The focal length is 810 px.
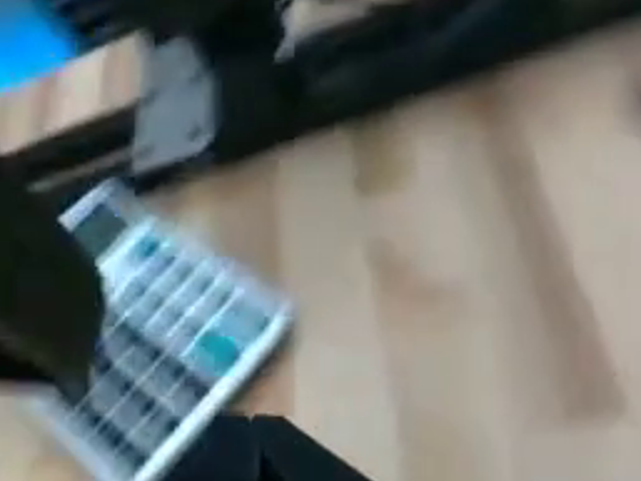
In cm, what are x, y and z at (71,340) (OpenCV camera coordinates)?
(-3.9, 1.5, 12.1)

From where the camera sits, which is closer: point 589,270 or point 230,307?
point 589,270

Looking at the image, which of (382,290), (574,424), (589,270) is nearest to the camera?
(574,424)

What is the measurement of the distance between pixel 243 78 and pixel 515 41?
0.147 m

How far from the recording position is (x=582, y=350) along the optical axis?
0.347 m

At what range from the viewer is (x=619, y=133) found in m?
0.414

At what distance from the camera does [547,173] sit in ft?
1.359

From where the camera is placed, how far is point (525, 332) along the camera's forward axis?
0.361 m

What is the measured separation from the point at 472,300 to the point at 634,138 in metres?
0.109

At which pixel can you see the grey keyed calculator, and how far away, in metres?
(155, 332), 0.412 metres

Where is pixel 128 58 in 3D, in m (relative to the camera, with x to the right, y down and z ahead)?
(-0.153, -0.143, 0.635)

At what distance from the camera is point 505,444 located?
33.2 centimetres

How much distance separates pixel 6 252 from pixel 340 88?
38.9 cm

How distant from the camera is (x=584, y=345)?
348 millimetres

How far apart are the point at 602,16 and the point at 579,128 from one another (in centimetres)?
7.3

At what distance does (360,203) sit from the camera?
446 mm

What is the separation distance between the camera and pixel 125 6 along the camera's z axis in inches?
15.73

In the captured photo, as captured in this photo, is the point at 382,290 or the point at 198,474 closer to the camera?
the point at 198,474
